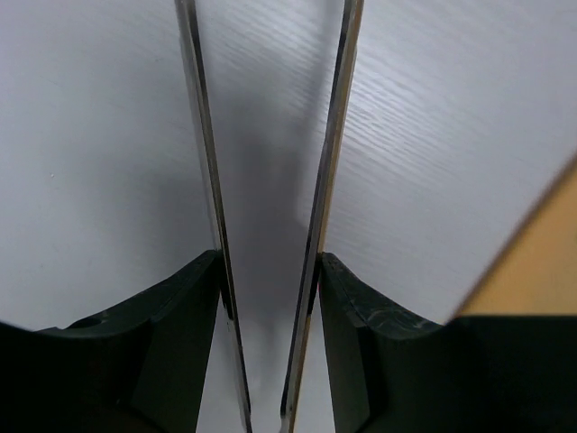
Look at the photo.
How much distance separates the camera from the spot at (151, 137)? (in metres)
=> 0.15 metres
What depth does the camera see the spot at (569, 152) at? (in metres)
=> 0.16 metres
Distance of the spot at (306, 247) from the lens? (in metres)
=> 0.17 metres
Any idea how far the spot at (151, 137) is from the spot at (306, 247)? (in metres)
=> 0.09 metres
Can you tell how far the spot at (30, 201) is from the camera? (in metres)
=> 0.16 metres
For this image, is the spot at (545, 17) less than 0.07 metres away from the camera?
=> No
